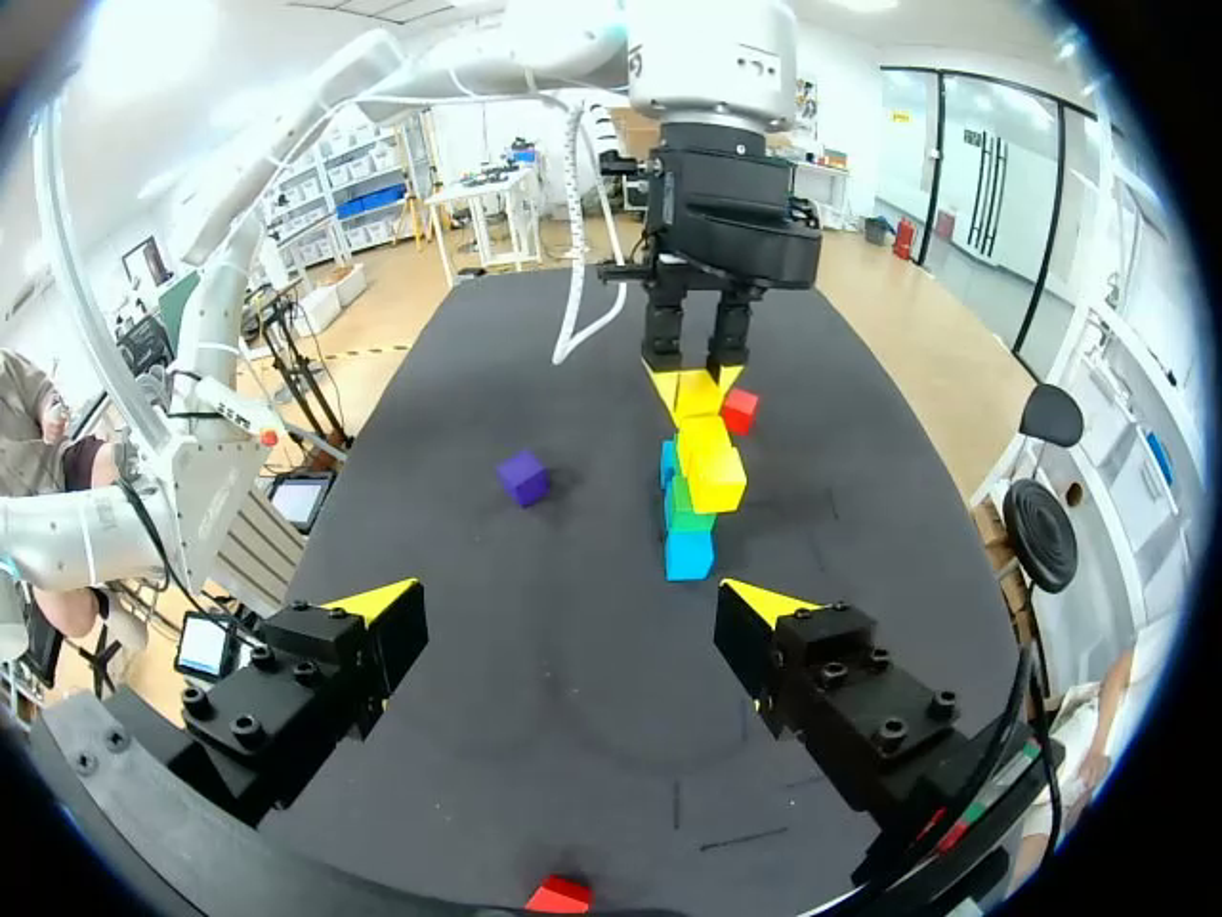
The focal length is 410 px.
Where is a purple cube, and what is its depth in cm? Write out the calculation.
Location: (524, 474)
Edge pixels: (509, 459), (541, 499)
Size in the image = √((541 - 509)² + (499 - 459)²) = 51 px
Physical size ≈ 4.4 cm
Distance from the camera = focal length · physical size / size in the image = 410 · 4.4 / 51 = 35.4 cm
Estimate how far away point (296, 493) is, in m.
0.893
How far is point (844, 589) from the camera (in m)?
0.257
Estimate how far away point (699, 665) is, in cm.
23.7
